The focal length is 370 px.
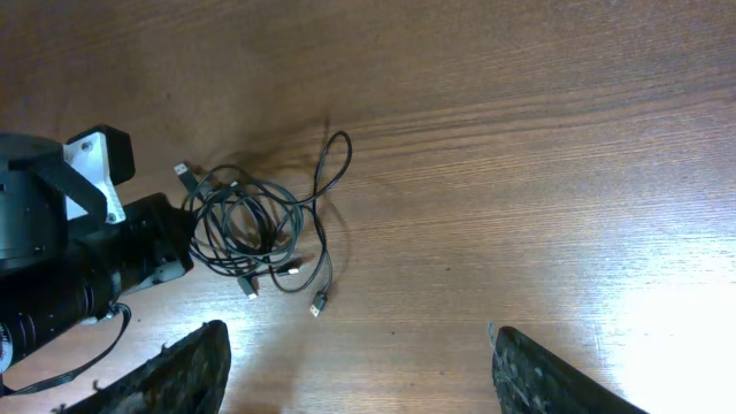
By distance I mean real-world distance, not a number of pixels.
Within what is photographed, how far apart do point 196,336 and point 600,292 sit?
0.356 meters

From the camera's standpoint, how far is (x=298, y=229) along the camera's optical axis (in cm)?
39.8

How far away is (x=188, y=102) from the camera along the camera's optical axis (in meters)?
0.406

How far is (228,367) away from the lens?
0.315 ft

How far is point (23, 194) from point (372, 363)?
343 mm

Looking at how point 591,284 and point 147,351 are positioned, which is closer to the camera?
point 591,284

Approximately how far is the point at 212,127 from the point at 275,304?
0.692 feet

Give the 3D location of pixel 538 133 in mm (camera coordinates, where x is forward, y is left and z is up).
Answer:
(317, -149, 62)

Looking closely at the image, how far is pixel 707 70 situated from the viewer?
276mm

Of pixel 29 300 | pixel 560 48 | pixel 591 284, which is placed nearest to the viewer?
pixel 29 300

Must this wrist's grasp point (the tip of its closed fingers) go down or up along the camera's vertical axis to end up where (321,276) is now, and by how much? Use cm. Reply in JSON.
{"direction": "down", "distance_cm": 4.1}

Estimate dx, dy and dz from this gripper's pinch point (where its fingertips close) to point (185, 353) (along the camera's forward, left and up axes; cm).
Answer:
(-2.2, 3.5, 0.6)

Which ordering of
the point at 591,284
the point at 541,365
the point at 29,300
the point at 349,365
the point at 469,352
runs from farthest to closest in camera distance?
1. the point at 349,365
2. the point at 469,352
3. the point at 591,284
4. the point at 29,300
5. the point at 541,365

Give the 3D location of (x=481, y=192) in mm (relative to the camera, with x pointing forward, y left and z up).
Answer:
(341, -107, 13)

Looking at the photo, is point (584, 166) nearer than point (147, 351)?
Yes

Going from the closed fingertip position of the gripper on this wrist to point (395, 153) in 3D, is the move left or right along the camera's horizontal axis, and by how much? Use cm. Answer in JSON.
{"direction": "right", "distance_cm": 2.9}

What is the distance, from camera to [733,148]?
283 millimetres

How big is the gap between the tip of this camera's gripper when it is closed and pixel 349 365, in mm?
359

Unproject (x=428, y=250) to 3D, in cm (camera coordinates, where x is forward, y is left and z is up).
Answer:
(36.7, -6.3, -4.3)

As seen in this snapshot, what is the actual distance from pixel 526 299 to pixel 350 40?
29.3 cm

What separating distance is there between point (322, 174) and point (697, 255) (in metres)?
0.334

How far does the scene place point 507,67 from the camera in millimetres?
313

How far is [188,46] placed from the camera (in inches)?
15.39

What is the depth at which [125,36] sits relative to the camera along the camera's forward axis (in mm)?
409

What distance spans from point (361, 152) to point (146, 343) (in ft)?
1.332

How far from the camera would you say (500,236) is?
0.345 meters

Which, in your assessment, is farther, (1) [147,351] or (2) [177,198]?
(1) [147,351]
